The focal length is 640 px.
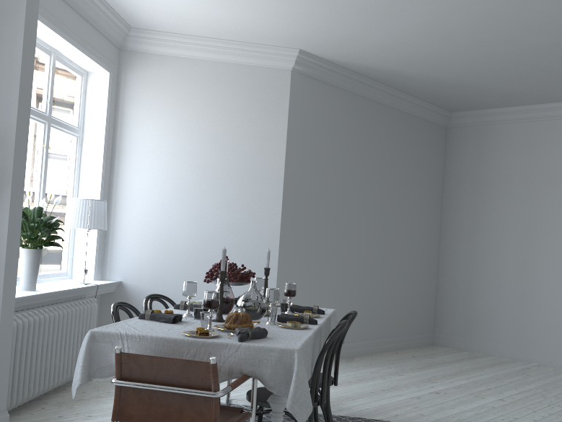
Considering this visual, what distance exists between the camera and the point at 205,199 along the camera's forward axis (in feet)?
21.7

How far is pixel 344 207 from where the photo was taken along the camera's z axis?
297 inches

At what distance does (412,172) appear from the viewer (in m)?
8.62

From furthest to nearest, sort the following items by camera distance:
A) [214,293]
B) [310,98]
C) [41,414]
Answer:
1. [310,98]
2. [41,414]
3. [214,293]

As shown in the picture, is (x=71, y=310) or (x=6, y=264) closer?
(x=6, y=264)

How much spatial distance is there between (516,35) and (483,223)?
3.55 metres

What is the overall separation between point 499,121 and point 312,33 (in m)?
3.74

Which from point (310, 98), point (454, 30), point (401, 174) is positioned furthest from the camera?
point (401, 174)

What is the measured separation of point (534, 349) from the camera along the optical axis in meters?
8.13

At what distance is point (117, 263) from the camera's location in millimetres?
6456

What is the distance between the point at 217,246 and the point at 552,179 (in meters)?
4.51

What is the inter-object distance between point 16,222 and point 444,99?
235 inches

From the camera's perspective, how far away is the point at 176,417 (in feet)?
9.02

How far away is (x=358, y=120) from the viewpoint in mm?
7707

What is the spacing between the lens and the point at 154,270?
6.51 metres

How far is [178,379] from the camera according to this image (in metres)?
2.74

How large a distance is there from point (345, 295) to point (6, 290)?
4414mm

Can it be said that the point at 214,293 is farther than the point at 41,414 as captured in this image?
No

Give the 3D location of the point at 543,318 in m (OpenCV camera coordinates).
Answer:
(3.38, 1.38, 8.10)

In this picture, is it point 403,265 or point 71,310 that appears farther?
point 403,265

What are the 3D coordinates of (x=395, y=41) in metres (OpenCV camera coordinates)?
(1.11, -1.64, 6.20)

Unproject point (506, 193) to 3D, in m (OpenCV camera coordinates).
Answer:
(3.06, -0.23, 8.58)

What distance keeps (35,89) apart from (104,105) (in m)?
0.94
